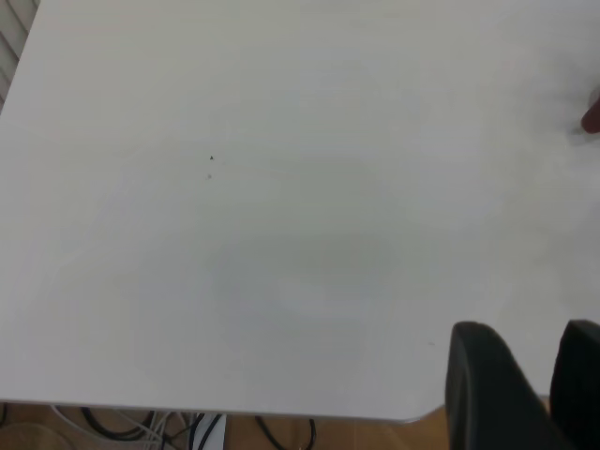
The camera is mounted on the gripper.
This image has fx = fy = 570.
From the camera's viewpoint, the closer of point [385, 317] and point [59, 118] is point [385, 317].
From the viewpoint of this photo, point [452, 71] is 23.4in away.
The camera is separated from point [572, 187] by 20.8in.
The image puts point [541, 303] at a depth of 18.7in.
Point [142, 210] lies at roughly 20.4in from the camera.
